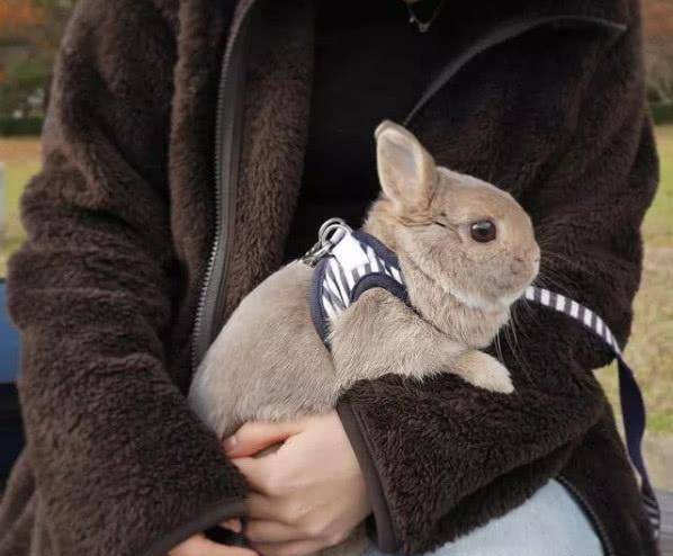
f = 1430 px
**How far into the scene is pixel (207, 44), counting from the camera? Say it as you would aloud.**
eighty-nine centimetres

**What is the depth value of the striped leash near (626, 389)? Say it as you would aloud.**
ninety-five centimetres

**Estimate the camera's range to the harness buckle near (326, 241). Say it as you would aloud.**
eighty-seven centimetres

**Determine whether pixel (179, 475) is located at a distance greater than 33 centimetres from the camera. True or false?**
true

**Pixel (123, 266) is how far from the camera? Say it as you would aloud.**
ninety-one centimetres

